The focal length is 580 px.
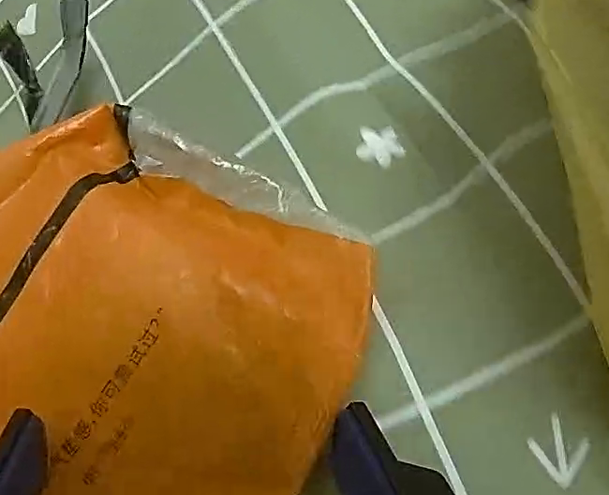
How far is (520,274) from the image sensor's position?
14.0 centimetres

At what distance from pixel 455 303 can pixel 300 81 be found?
0.294ft

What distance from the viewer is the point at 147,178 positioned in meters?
0.14

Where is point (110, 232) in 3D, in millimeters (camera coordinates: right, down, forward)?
(-42, -3, 121)

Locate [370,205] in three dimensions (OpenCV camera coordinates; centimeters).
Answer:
(1.9, -1.2, 16.5)

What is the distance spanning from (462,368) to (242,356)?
0.175ft

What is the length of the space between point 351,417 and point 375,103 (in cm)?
10.3

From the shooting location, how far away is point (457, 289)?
0.474ft

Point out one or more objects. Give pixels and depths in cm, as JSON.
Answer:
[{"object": "orange bag", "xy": [83, 395], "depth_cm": 10.8}]

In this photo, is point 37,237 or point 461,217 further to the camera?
point 461,217

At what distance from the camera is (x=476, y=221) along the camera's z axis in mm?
152

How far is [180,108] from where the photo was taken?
19.9 centimetres

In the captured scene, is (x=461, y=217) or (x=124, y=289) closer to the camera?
(x=124, y=289)

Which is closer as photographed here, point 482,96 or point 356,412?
point 356,412

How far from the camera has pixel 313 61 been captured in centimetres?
18.7

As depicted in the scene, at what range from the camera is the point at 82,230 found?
120 millimetres

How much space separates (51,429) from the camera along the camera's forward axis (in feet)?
0.34
